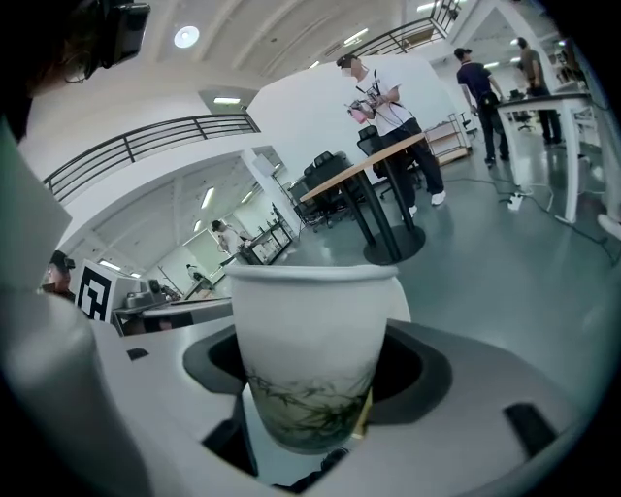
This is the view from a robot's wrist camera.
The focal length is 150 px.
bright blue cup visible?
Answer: Nope.
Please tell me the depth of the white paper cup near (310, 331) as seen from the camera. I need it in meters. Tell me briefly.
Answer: The camera is 0.06 meters from the white paper cup near (310, 331).
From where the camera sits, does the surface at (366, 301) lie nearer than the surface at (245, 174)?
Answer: Yep.
